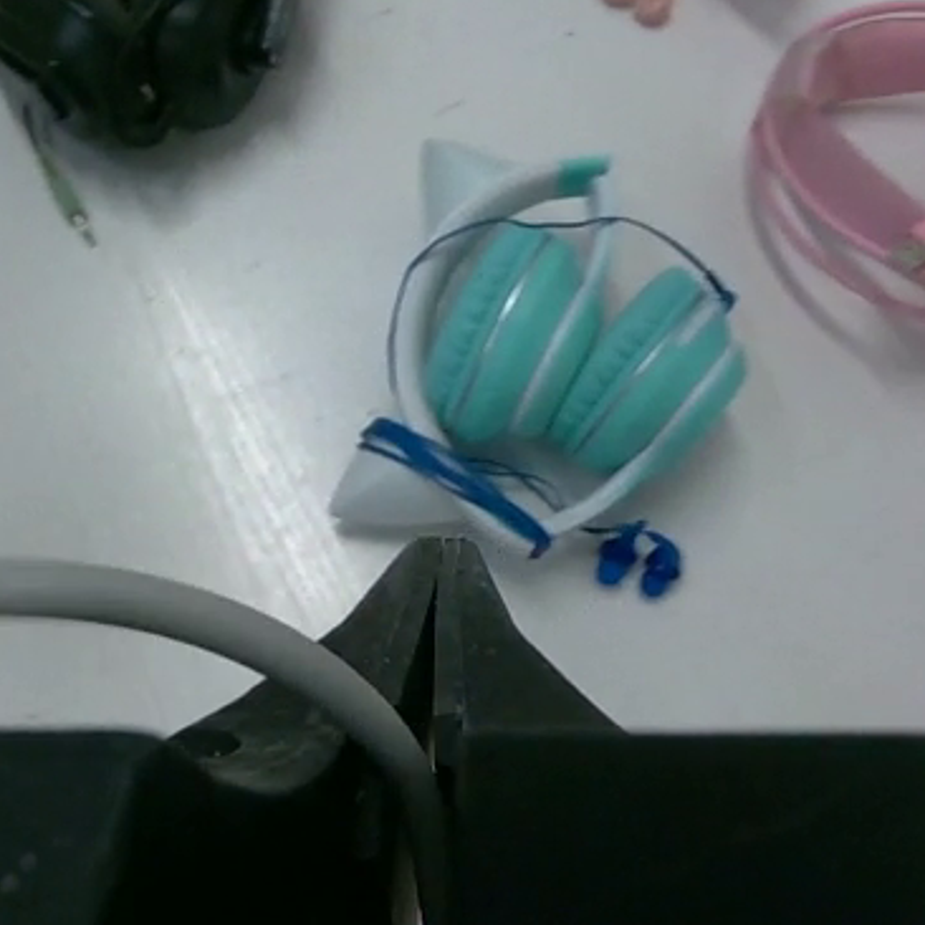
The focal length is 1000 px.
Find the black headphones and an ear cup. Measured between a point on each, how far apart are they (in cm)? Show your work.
Black headphones: at (168, 56), depth ≈ 40.8 cm
Ear cup: at (494, 334), depth ≈ 36.6 cm
Offset in the image plane ≈ 18.0 cm
Depth offset = 40.8 - 36.6 = 4.2 cm
Distance = √(offset in the image plane² + depth offset²) = √(18.0² + 4.2²) = 18.5 cm
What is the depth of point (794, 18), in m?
0.52
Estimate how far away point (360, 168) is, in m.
0.47
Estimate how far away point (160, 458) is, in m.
0.41
